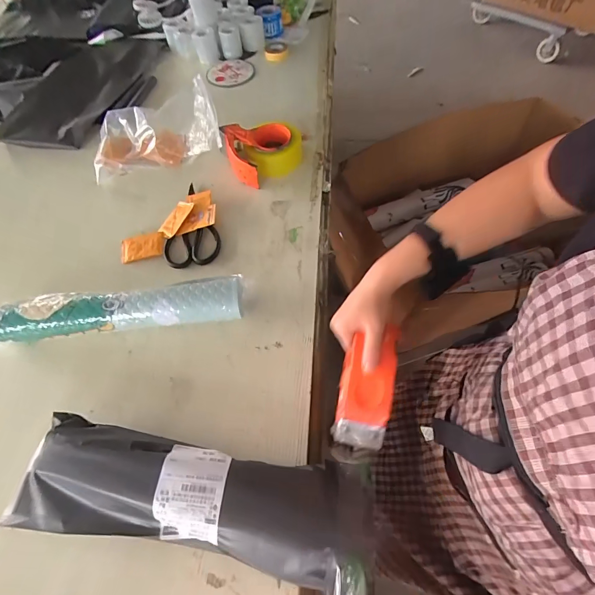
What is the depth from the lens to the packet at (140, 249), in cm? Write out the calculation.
Edges: (121, 251), (165, 240)
True size across the line of sight: about 8.5 cm
Size in the image = sqrt((165 - 121)^2 + (251 - 240)^2) = 45 px
Focal length: about 340 px
Distance = focal length * true size / size in the image = 340 * 8.5 / 45 = 64.2 cm
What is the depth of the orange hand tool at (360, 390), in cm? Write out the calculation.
Edges: (389, 329), (367, 449)
True size across the line of sight: about 15.4 cm
Size in the image = sqrt((389 - 367)^2 + (449 - 329)^2) = 122 px
Distance = focal length * true size / size in the image = 340 * 15.4 / 122 = 42.9 cm
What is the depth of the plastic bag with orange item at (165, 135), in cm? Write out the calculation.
Edges: (93, 162), (216, 111)
True size across the line of sight: about 30.0 cm
Size in the image = sqrt((216 - 93)^2 + (162 - 111)^2) = 133 px
Distance = focal length * true size / size in the image = 340 * 30.0 / 133 = 76.7 cm
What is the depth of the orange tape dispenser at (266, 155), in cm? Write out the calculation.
Edges: (226, 154), (302, 154)
True size across the line of sight: about 16.1 cm
Size in the image = 302 - 226 = 76 px
Distance = focal length * true size / size in the image = 340 * 16.1 / 76 = 72.0 cm
